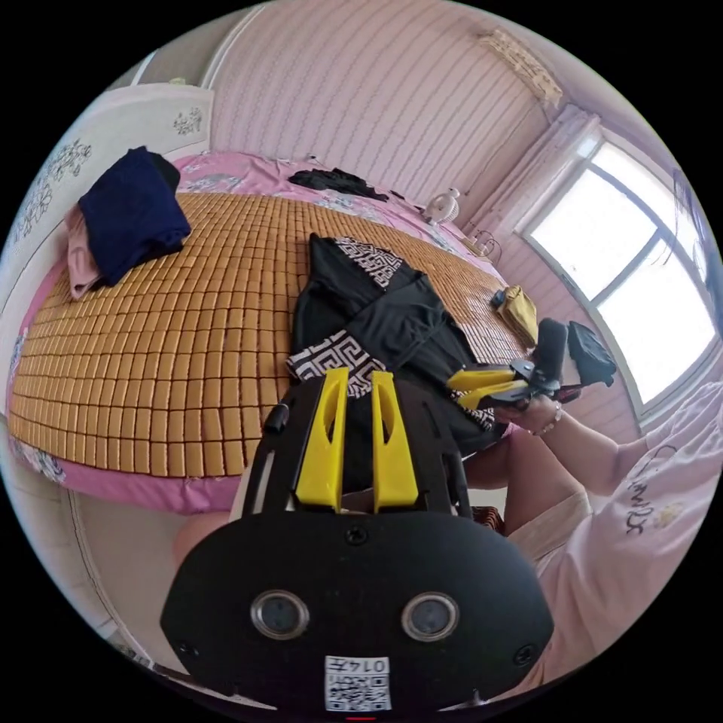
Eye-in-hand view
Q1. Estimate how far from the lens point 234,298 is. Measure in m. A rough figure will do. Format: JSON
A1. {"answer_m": 0.37}

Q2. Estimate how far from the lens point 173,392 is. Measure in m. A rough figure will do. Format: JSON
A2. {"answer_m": 0.24}

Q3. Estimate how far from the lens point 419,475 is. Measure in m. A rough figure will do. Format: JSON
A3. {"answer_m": 0.07}

